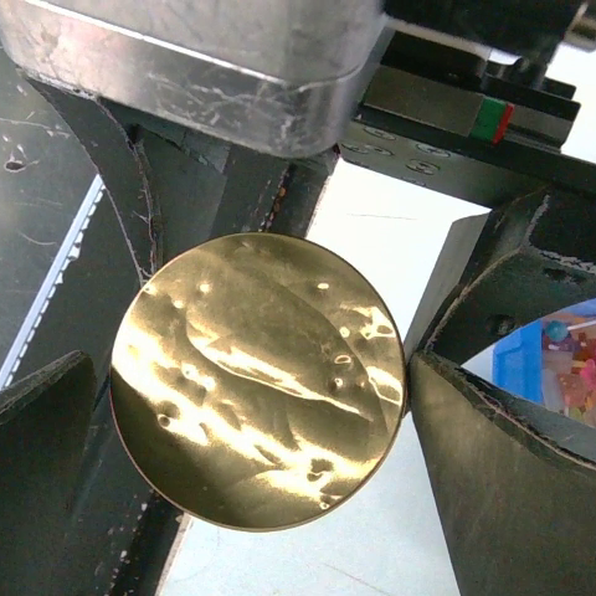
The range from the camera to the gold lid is 0.144 meters.
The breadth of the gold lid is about 0.079 meters.
